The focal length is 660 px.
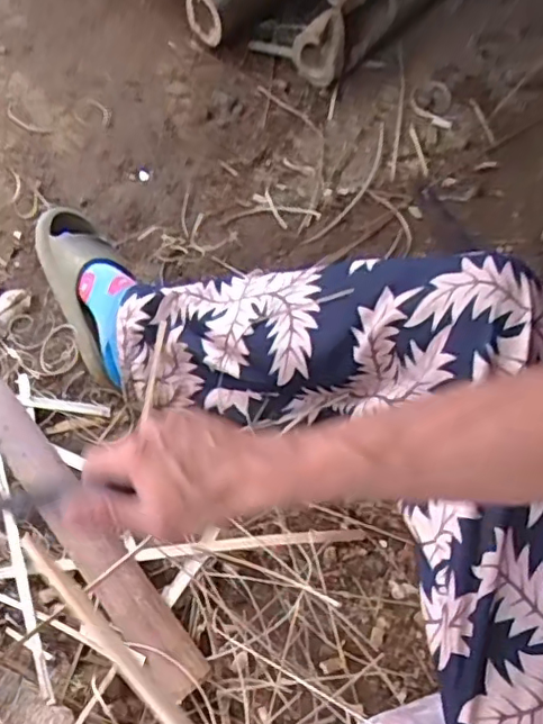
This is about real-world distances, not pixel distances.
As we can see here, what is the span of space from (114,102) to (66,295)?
0.393m

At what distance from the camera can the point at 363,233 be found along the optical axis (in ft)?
3.320

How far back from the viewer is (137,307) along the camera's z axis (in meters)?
0.753

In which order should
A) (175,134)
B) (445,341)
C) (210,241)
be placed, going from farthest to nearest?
1. (175,134)
2. (210,241)
3. (445,341)

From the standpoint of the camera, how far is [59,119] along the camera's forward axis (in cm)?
104.6

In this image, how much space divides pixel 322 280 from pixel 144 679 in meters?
0.433

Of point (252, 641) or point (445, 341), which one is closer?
point (445, 341)

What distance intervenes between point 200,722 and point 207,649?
75 millimetres

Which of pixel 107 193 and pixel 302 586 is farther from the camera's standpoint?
pixel 107 193

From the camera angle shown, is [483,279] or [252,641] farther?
[252,641]

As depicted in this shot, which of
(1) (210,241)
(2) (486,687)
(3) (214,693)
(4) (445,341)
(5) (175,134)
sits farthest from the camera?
(5) (175,134)

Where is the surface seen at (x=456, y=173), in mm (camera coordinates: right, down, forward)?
(258, -254, 1107)

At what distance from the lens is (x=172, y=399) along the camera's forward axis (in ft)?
2.511

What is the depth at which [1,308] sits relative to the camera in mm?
858

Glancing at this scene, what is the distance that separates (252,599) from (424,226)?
0.602 metres

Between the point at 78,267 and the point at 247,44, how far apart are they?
1.739 feet

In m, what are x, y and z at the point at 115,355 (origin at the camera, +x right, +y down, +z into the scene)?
(-0.186, -0.003, 0.776)

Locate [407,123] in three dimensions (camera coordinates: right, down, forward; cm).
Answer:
(18.9, -33.4, 113.8)

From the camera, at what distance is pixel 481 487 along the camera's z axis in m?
0.398

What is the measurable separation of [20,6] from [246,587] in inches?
39.25

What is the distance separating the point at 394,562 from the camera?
2.417 ft

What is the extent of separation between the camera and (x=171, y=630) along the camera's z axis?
0.631 metres

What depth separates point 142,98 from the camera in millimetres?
1109
